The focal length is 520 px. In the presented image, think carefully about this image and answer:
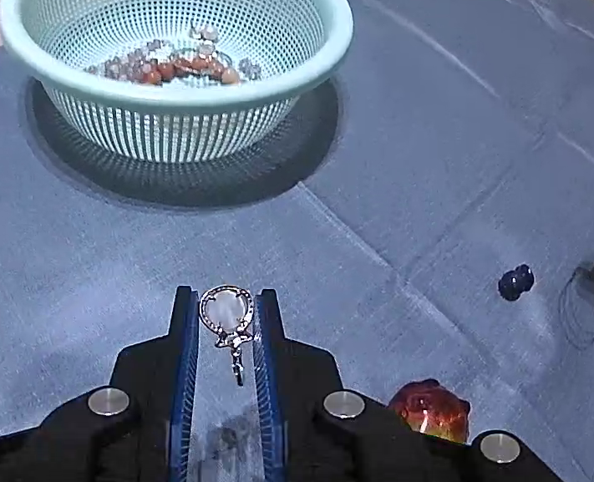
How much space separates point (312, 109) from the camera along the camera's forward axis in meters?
0.336

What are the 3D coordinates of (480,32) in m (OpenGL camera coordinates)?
(0.174, 0.183, -0.423)

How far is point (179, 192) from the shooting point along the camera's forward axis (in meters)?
0.278

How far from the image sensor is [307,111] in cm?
33.4

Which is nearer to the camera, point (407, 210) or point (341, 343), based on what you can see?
point (341, 343)

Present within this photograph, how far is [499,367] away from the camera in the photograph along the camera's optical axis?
0.255m

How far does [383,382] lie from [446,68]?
259mm

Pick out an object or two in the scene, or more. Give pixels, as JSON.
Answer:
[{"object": "pale green basket", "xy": [57, 54]}, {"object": "small silver pendant", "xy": [226, 312]}]

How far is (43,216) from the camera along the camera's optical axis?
0.253 metres

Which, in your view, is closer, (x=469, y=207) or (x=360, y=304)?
(x=360, y=304)

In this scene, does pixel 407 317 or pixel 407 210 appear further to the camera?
pixel 407 210

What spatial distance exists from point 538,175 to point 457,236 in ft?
0.313

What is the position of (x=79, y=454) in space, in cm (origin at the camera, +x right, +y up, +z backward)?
(-2.9, -3.1, -6.3)

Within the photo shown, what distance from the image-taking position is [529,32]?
44.3 cm

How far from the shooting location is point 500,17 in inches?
17.60

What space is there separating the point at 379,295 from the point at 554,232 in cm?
13.8

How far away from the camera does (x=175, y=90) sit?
0.702 feet

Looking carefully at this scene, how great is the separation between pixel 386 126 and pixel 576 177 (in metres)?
0.154
